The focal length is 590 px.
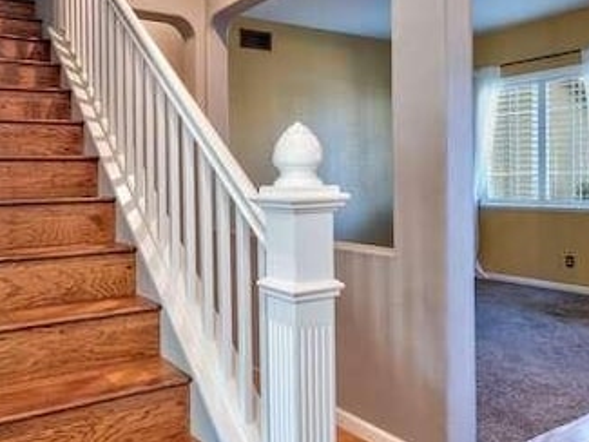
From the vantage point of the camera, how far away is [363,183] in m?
6.43

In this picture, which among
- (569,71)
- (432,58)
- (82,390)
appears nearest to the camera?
(82,390)

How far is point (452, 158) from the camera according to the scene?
2251mm

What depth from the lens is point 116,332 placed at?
77.5 inches

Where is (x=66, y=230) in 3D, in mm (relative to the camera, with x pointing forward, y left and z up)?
(2331, 938, -41)

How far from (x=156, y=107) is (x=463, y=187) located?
46.8 inches

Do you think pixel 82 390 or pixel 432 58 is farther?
pixel 432 58

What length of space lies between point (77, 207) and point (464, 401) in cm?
171

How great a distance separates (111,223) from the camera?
2.44 m

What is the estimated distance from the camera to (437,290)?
7.58 ft

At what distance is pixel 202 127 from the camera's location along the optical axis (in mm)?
1769

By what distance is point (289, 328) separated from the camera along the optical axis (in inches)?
57.9

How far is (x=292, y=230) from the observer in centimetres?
145

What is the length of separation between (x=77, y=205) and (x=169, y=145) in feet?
1.94

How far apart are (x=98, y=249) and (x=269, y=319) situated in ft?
3.26

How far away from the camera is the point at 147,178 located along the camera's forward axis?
225 cm

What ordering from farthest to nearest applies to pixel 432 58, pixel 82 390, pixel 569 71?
pixel 569 71, pixel 432 58, pixel 82 390

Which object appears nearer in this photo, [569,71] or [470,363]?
[470,363]

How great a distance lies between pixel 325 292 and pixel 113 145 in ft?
4.92

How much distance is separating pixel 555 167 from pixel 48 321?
5.44 meters

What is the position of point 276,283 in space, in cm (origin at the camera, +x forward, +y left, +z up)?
(148, 5, -15)

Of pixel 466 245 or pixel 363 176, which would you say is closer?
pixel 466 245

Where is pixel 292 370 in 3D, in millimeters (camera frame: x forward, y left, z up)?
(1476, 11, -365)
